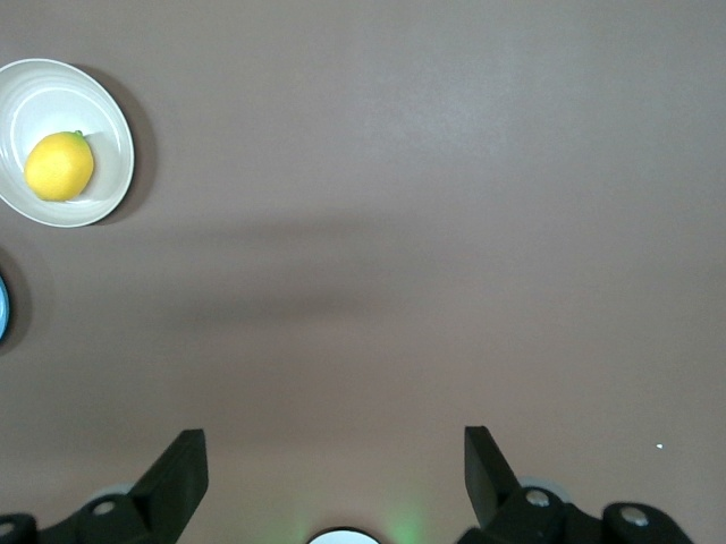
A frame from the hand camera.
Operator: How far is point 438,184 from where the picture was taken in centimeters? Tell me briefly.
Robot: The estimated depth of point 438,184 from the camera is 55.0 cm.
Operator: How far away from the viewer does the lemon at 59,166 sit in centimeters? Tell me briefly.
Robot: Looking through the camera, the lemon at 59,166 is about 49.4 cm away.
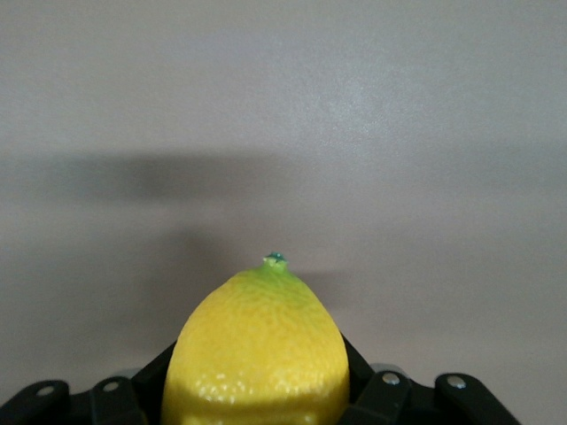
Operator: How far is the lemon at 258,355 from where the picture was taken in centimeters? Tell me briefly.
Robot: The estimated depth of the lemon at 258,355 from the camera is 9.6 cm.
Operator: How far away from the viewer does point 120,318 sit in centimeters? Tell me briefly.
Robot: Looking through the camera, point 120,318 is about 23.5 cm away.
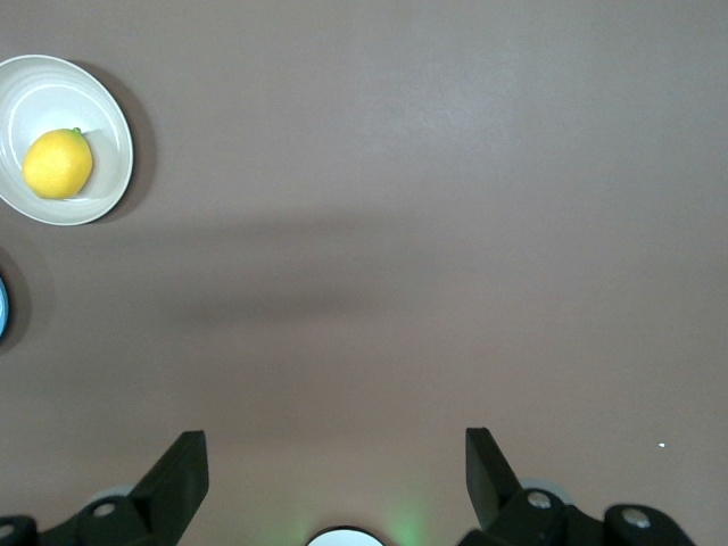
Operator: How far is point 653,67 from where the picture was taken in centimeters? Tell me briefly.
Robot: The estimated depth of point 653,67 from the camera is 50.9 cm.
Operator: How far away from the viewer does the lemon at 58,163 sit in centimeters? Tell me briefly.
Robot: Looking through the camera, the lemon at 58,163 is about 49.2 cm away.
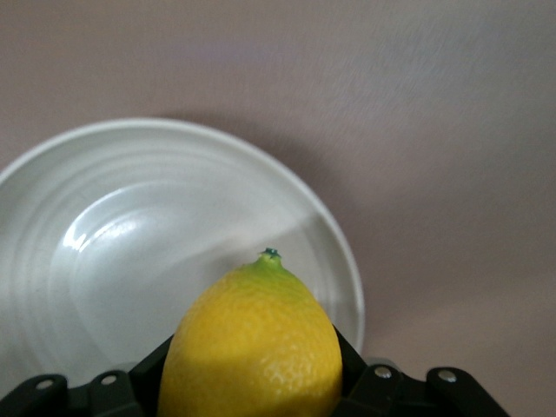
Operator: How far is point 467,348 from where the picture was taken in centimeters? Tell me briefly.
Robot: The estimated depth of point 467,348 from the camera is 18.8 cm.
Operator: How far away from the viewer does the empty plate at 130,252 sit in centimeters? Tell me briefly.
Robot: Looking through the camera, the empty plate at 130,252 is about 16.6 cm away.
